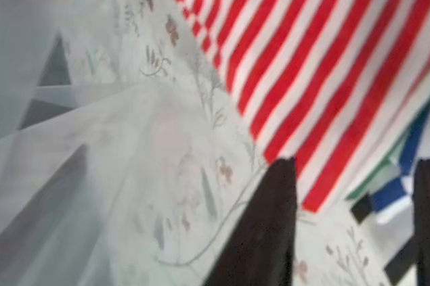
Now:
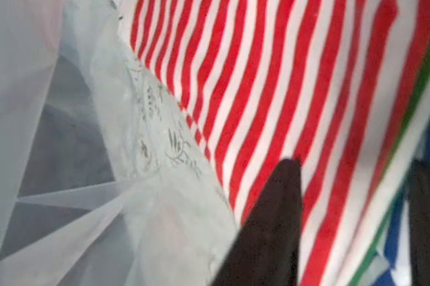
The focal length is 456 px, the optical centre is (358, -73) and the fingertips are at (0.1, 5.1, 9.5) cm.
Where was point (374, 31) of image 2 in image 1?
out of view
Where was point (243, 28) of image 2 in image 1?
out of view
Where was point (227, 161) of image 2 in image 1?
[242, 68]
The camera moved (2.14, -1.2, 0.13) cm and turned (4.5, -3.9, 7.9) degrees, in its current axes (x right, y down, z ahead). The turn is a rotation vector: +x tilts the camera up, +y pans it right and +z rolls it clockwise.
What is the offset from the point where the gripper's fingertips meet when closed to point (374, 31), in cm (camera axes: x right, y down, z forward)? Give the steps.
Same point in image 1: out of view, so can't triangulate
Depth by eye ≈ 9.6 cm
Right of the camera = (x − centre x) × depth ÷ focal length = (374 − 358) × 9.6 ÷ 456 = 0.3 cm
Down from the camera = (y − centre y) × depth ÷ focal length = (31 − (-73)) × 9.6 ÷ 456 = 2.2 cm
Offset = (right, down, depth) − fingertips = (0.3, 2.2, 9.6) − (0.1, 5.1, 9.5) = (0.2, -2.9, 0.1) cm
Would the fingertips close on that exact spot? no
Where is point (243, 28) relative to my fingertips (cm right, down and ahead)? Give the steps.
Same point in image 1: out of view, so can't triangulate
Depth by eye ≈ 13.7 cm
Right of the camera ≈ -3.5 cm
Down from the camera ≈ 2.8 cm
Offset = (right, down, depth) − fingertips = (-3.5, 2.8, 13.7) − (0.1, 5.1, 9.5) = (-3.6, -2.3, 4.2) cm
Would the fingertips close on that exact spot? no
